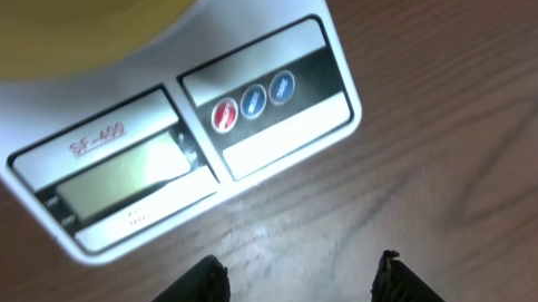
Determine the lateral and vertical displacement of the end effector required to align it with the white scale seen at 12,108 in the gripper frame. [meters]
0.11 m to the left / 0.03 m up
